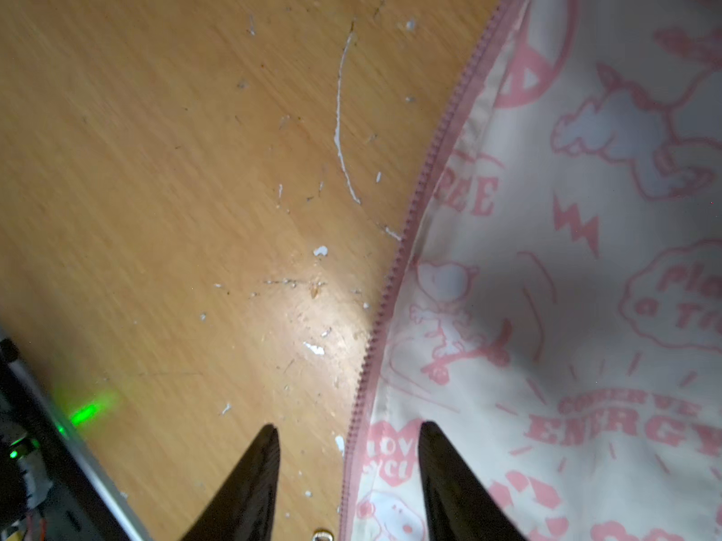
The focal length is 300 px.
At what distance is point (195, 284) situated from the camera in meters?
0.162

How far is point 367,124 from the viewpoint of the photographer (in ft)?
0.428

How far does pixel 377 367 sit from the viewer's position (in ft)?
0.460

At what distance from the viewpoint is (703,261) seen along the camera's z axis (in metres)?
0.107

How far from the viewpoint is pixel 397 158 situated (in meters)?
0.130

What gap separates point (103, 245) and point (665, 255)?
0.266 metres

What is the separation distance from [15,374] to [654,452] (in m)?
0.367

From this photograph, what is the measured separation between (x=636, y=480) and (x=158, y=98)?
26.9cm

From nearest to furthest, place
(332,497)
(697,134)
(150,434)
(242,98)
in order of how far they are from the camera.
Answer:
(697,134)
(242,98)
(332,497)
(150,434)

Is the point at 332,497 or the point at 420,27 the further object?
the point at 332,497

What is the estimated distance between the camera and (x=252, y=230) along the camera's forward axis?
0.149m

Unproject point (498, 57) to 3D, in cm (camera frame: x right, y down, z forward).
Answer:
(5.0, -7.4, 11.4)

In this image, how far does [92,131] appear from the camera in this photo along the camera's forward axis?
0.531 ft

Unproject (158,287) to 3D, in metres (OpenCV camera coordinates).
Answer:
(-0.117, 0.009, 0.167)

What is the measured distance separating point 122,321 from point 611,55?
261 millimetres

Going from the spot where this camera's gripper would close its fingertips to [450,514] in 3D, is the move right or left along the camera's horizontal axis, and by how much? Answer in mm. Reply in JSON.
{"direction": "right", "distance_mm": 24}

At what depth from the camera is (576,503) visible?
132mm

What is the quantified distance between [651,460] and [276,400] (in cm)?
16.2

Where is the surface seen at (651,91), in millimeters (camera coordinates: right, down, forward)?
(96, -56, 105)

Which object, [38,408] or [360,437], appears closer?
[360,437]

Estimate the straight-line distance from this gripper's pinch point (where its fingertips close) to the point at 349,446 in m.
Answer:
0.068

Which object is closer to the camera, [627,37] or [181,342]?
[627,37]

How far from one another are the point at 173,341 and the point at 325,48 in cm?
16.5

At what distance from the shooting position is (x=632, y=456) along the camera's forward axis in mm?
126

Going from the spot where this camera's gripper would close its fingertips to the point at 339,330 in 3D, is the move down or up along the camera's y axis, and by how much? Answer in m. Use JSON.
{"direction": "up", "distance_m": 0.022}

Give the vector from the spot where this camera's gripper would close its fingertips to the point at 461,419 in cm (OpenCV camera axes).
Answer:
(5.0, 1.1, 4.1)

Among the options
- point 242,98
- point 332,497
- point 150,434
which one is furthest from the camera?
point 150,434
